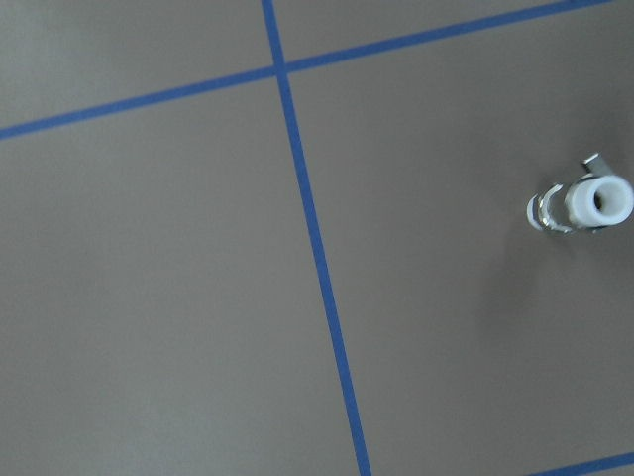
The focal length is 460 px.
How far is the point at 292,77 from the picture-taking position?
1.372 feet

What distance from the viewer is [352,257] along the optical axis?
41.5 centimetres

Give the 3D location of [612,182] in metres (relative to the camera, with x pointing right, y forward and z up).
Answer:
(0.205, 0.317, 0.039)

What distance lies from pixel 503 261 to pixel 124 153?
0.358 m

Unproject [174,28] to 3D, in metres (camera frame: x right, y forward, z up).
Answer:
(-0.130, 0.421, 0.194)

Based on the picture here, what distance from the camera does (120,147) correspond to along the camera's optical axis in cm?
42.2

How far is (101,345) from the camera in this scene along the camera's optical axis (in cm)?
42.0

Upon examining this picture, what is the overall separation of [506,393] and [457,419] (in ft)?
0.164

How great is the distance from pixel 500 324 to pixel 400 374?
0.100 m

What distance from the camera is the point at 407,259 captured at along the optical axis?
1.356ft

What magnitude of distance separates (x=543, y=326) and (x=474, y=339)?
0.205 ft

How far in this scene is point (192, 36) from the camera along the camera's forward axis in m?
0.421

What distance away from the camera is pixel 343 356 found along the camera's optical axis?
0.414 meters

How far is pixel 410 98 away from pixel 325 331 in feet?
0.734

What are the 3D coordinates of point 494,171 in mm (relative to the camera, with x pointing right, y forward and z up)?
(159, 412, 62)

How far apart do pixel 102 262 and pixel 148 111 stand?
0.144 metres

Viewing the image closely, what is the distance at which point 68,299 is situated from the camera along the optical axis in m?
0.422

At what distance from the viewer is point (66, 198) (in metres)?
0.423
